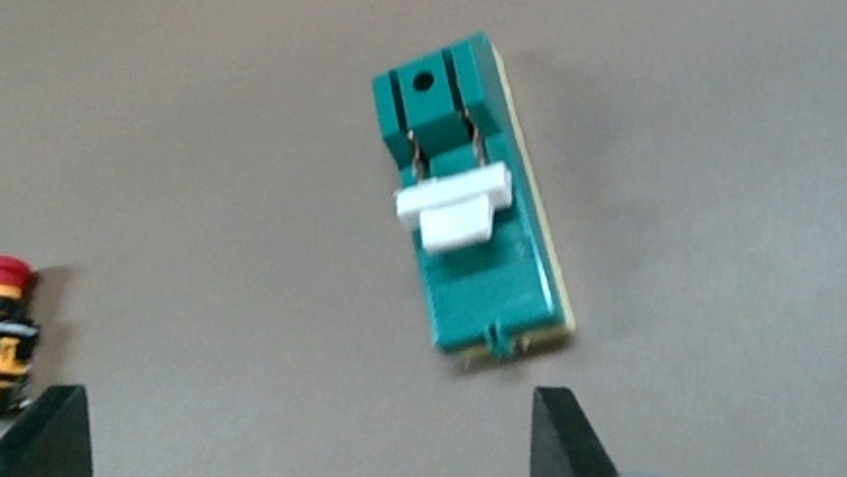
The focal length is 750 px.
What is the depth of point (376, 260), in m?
0.306
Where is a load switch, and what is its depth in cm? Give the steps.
Position in the image: (470, 206)
Edge pixels: (425, 55), (511, 355)
Size in pixels = √((511 − 425)² + (355 − 55)²) = 312 px
Actual size ≈ 10.9 cm
Depth = focal length × actual size / size in pixels = 750 × 10.9 / 312 = 26.2 cm
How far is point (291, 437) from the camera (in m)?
0.292
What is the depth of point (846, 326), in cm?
22.4
